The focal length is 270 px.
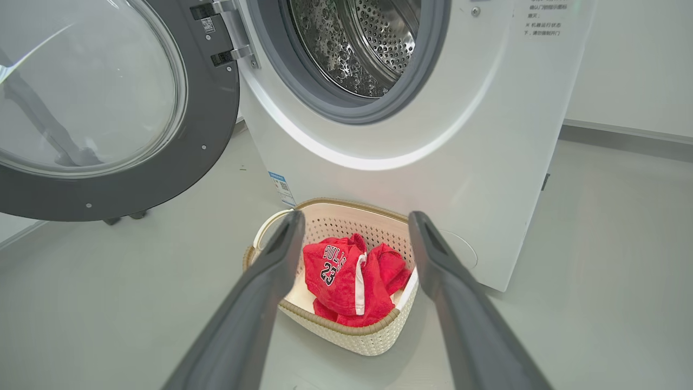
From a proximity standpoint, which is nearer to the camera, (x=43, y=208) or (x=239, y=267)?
(x=43, y=208)

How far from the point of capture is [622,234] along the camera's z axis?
0.484 metres

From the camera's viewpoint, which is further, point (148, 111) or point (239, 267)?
point (239, 267)

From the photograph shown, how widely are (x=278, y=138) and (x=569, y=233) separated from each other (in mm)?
610

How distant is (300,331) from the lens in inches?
18.18

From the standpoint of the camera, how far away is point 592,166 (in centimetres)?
65.2

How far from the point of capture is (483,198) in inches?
13.18

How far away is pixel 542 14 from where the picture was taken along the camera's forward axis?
0.201 m

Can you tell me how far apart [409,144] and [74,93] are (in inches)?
17.34

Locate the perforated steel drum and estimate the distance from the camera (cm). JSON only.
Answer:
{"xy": [373, 38], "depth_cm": 63.6}

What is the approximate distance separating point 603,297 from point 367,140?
45.3cm

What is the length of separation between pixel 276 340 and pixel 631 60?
0.931m

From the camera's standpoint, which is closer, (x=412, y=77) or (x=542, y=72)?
(x=542, y=72)

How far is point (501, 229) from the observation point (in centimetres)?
34.6

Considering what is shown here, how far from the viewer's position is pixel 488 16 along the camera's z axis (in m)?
0.235

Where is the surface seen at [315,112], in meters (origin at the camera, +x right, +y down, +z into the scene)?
(-0.047, -0.140, 0.469)

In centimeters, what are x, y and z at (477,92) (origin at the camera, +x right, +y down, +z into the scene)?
(14.2, -10.4, 27.6)

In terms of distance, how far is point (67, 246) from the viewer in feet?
2.700
